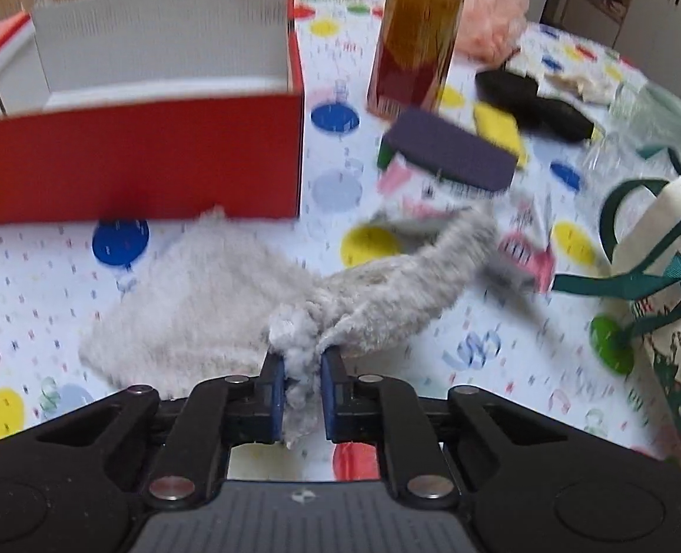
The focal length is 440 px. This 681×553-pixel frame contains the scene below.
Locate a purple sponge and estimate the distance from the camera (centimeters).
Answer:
[447,149], 32.9 centimeters

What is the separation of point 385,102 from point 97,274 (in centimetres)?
28.1

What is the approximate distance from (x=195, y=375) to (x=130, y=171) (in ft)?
0.435

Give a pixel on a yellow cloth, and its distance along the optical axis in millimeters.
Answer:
(497, 129), 382 millimeters

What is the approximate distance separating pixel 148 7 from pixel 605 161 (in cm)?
49.7

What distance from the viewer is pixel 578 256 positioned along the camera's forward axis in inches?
12.65

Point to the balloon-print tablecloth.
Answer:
(11, 302)

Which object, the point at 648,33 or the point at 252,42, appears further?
the point at 648,33

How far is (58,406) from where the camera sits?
20.8 cm

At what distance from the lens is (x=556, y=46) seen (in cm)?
58.9

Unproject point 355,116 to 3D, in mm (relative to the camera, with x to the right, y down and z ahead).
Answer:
(16, -148, 391)

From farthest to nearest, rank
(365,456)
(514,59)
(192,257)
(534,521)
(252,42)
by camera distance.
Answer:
(514,59) > (252,42) > (192,257) > (365,456) > (534,521)

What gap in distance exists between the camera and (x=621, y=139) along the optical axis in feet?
1.454

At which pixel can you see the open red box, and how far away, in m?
[118, 154], 0.234 m

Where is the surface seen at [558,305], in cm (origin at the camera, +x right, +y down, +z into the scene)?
(15.8, 2.2, 29.0)

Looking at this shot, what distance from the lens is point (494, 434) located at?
74mm

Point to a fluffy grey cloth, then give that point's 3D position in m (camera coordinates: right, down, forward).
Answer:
(212, 302), at (-0.076, 0.016, 0.256)

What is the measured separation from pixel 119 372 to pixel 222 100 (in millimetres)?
162

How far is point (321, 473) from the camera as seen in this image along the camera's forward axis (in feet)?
0.691

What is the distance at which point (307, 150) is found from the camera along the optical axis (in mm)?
355

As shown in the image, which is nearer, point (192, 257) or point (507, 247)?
point (507, 247)

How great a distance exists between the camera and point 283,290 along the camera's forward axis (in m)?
0.267
